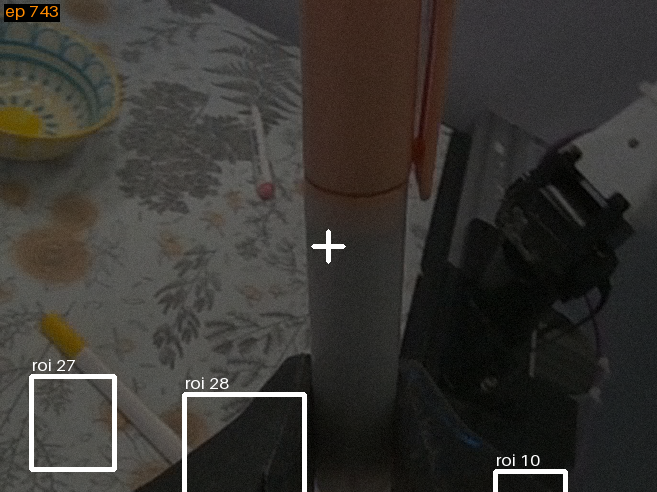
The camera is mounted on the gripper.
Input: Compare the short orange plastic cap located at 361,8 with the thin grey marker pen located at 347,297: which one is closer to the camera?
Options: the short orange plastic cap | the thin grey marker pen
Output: the short orange plastic cap
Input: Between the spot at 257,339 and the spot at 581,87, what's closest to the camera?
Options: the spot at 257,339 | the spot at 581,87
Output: the spot at 257,339
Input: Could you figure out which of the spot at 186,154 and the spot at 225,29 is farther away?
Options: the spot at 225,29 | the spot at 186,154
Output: the spot at 225,29
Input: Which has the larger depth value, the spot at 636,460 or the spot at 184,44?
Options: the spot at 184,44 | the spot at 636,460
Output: the spot at 184,44
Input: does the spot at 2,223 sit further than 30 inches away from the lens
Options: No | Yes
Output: No
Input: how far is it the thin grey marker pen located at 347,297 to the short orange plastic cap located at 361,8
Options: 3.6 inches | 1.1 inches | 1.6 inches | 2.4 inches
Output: 1.6 inches
